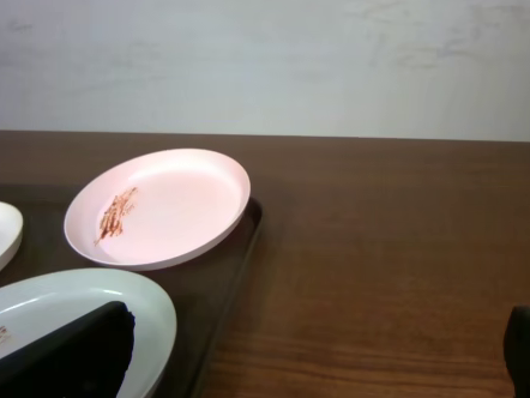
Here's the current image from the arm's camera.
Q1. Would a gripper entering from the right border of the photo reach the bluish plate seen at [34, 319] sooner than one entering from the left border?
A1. no

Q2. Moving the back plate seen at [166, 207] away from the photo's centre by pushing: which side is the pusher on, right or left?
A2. right

